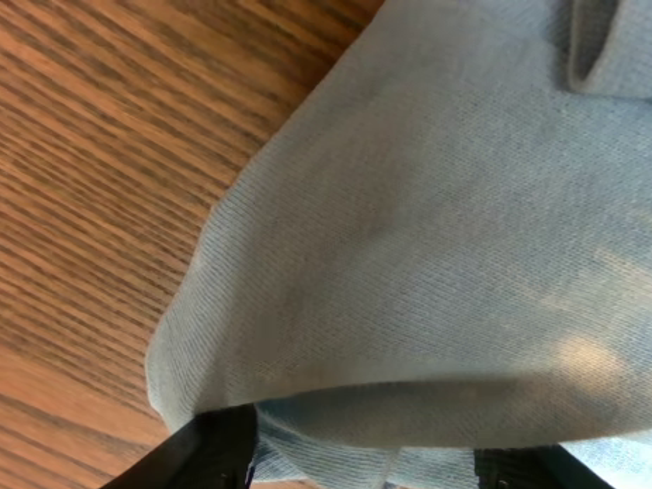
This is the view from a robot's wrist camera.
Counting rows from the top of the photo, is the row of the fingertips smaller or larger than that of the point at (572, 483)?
Smaller.
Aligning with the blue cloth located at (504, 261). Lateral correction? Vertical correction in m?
0.025 meters right and 0.036 meters up.
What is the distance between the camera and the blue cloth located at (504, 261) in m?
Around 0.079 meters.
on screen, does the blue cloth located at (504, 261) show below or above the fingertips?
Above.
